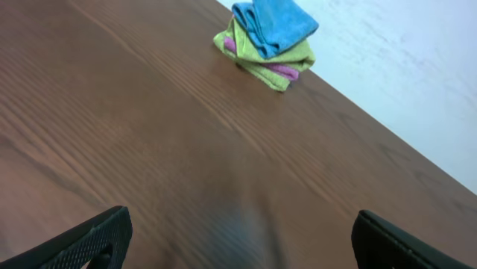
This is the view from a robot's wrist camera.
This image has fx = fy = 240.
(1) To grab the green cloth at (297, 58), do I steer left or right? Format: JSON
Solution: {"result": "right"}
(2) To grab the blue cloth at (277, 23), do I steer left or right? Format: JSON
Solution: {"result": "right"}
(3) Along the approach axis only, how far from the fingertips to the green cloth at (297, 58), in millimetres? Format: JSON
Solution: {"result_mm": 383}
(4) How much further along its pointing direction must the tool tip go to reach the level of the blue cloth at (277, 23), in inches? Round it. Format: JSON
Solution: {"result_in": 16}
